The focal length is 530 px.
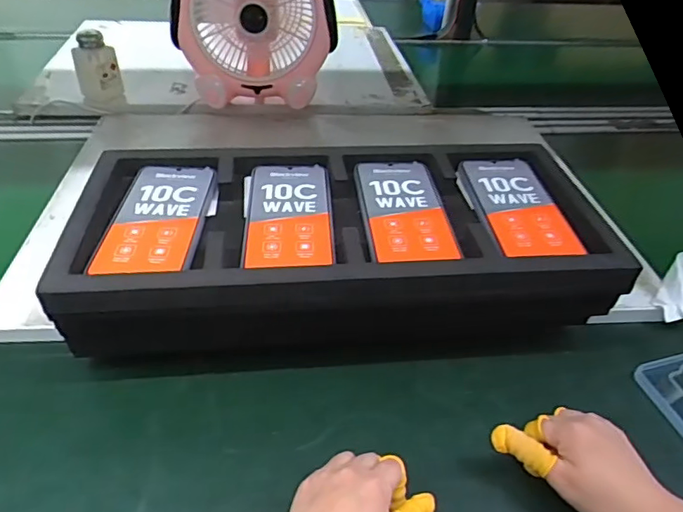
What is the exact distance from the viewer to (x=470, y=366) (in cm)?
51.3

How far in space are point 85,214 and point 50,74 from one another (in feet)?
2.129

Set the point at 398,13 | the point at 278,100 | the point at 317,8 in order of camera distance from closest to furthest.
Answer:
the point at 317,8
the point at 278,100
the point at 398,13

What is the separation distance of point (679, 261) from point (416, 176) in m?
0.278

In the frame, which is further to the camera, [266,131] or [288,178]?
[266,131]

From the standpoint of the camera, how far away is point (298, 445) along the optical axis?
1.430 feet

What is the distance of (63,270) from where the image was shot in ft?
1.343

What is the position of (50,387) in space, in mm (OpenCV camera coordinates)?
(-255, 115, 466)

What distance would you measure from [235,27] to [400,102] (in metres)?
0.302

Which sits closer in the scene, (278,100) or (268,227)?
(268,227)

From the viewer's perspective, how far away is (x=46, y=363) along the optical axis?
0.484 metres

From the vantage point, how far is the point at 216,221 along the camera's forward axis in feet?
1.665

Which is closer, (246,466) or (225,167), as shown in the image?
(246,466)

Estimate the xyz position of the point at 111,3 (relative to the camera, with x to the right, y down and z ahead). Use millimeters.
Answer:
(-676, -742, 1559)

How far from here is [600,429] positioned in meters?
0.403

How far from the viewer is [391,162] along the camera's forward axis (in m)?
0.573

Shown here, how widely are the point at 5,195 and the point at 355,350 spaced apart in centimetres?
55.6

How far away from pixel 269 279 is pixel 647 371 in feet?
1.169

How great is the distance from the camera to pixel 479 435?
0.447 meters

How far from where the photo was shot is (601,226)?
480mm

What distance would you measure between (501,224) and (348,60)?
0.675 m

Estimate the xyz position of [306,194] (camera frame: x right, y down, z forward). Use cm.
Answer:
(-3.5, -6.1, 52.3)

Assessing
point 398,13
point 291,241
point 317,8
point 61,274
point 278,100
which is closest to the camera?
point 61,274
